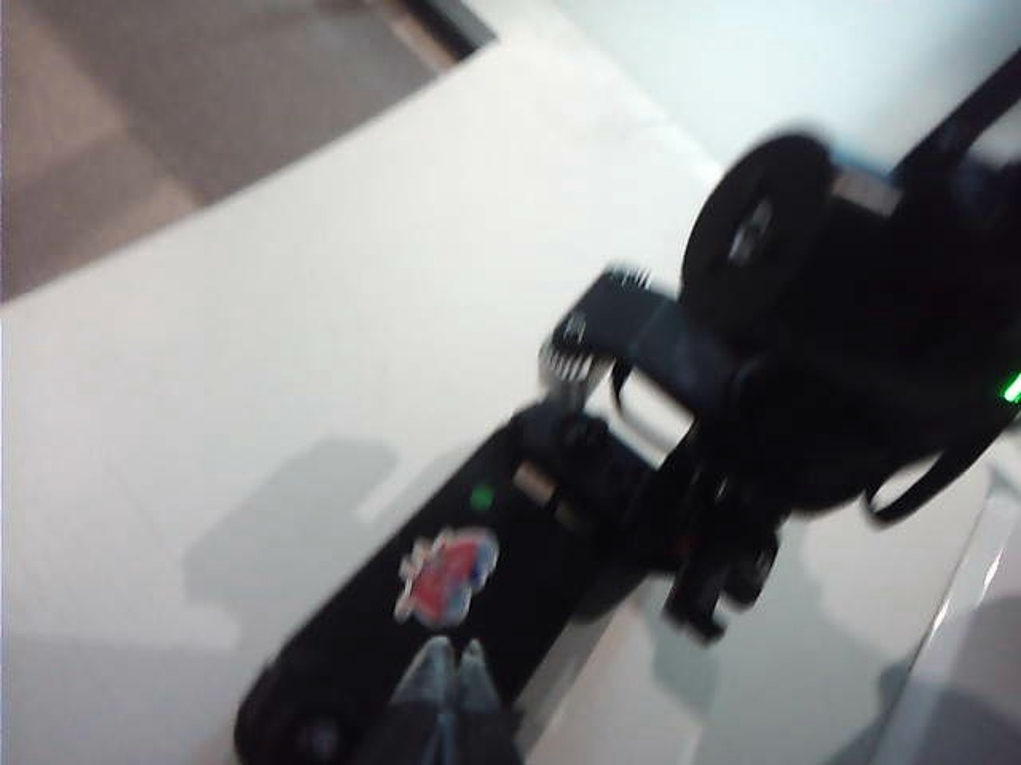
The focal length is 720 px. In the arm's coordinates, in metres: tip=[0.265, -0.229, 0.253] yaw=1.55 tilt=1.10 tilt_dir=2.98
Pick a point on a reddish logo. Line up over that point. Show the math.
Reddish logo: pixel (449, 574)
Spot straight below the gripper: below the picture
Gap right in the picture ~ 0.032 m
Gap up in the picture ~ 0.079 m
Picture right, in the arm's axes = (cos(yaw), sin(yaw)) = (cos(1.55), sin(1.55)) = (0.021, 1.000)
Picture up, in the arm's axes = (-sin(yaw), cos(yaw)) = (-1.000, 0.021)
Move = gap right * picture right + gap up * picture up = 0.032 * (0.021, 1.000) + 0.079 * (-1.000, 0.021) = (-0.078, 0.034) m
Goal = tip + move = (0.265, -0.229) + (-0.078, 0.034) = (0.187, -0.195) m
Distance to move = sqrt((-0.078)**2 + 0.034**2) = 0.085 m
Lined up before the move (within 0.02 m)? 0.085 >= 0.02, so no
